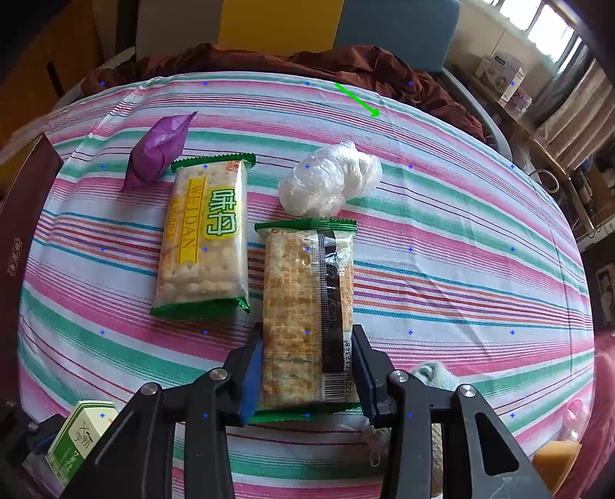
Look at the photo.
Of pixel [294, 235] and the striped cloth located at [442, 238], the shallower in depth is pixel [294, 235].
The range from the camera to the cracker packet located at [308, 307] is 4.3 inches.
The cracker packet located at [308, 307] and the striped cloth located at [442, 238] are 5.1 inches apart.
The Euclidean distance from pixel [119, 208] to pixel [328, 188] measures 5.9 inches.
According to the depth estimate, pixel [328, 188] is 5.0 inches from the camera.
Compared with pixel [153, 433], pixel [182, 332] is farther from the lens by 2.6 inches.
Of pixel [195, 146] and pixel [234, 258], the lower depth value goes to pixel [234, 258].
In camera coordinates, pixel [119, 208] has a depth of 5.1 inches.
